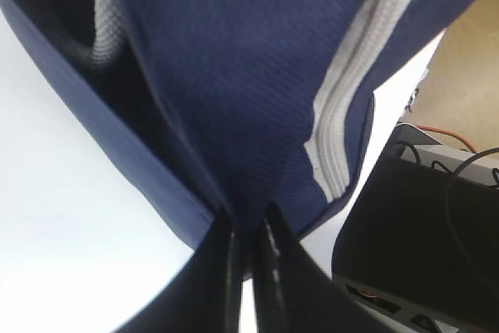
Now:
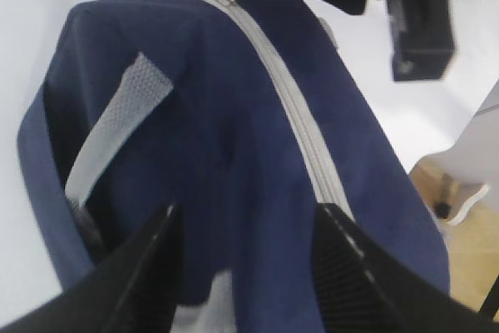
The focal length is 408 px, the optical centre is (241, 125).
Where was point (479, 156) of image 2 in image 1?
out of view
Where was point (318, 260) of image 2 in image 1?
on the gripper
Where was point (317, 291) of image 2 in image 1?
on the gripper
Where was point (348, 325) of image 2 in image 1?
on the gripper
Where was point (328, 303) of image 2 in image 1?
on the gripper
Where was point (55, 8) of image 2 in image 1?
out of view
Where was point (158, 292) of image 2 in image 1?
on the gripper
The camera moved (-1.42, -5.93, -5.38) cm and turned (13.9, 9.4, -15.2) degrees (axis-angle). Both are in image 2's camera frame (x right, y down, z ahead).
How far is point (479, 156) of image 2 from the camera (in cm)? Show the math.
Match in image 1: out of view, so can't triangulate
Depth ≈ 123.0 cm
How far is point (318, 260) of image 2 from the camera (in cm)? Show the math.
Match in image 1: it moves with the camera, so can't triangulate
Depth ≈ 11.2 cm
